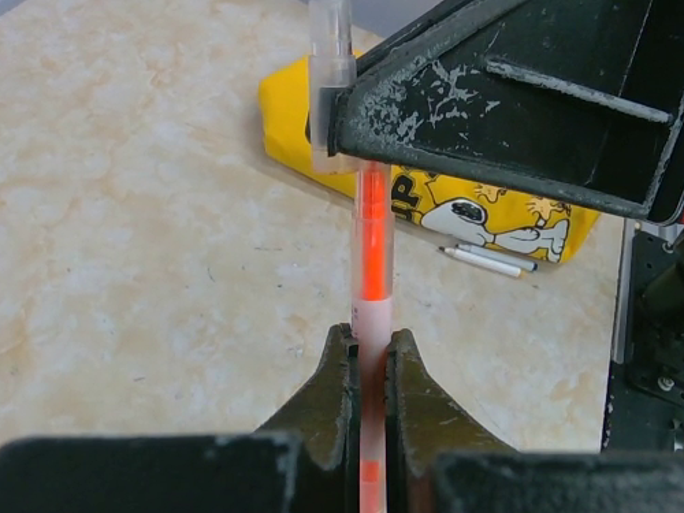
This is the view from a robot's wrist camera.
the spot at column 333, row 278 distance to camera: 476 mm
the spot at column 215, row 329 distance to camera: 430 mm
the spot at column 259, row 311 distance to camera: 445 mm
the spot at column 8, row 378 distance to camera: 380 mm
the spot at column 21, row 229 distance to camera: 448 mm
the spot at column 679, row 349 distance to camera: 489 mm
